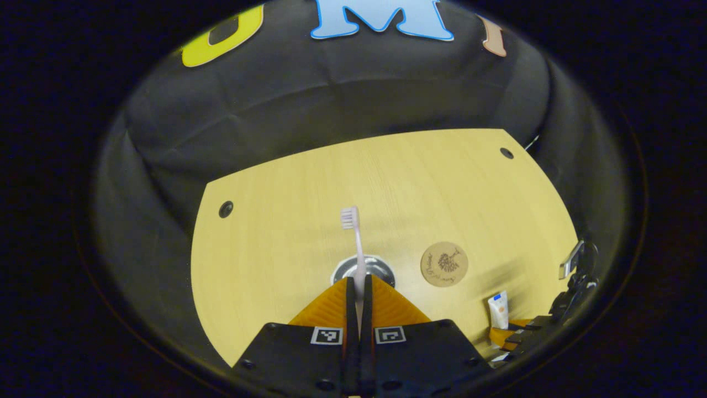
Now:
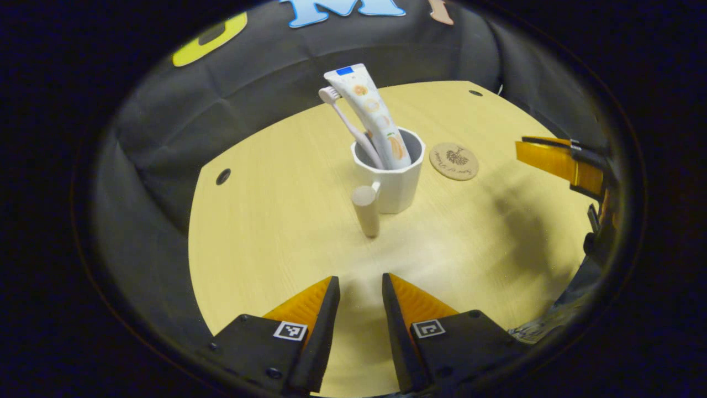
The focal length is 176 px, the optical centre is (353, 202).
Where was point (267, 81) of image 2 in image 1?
[276, 108]
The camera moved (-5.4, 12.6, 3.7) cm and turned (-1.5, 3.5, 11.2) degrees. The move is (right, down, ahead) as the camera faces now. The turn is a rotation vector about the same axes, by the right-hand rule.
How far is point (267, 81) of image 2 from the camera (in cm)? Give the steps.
Match in image 1: (276, 108)
Lens distortion: too large to triangulate
Depth by eye ≈ 34.6 cm
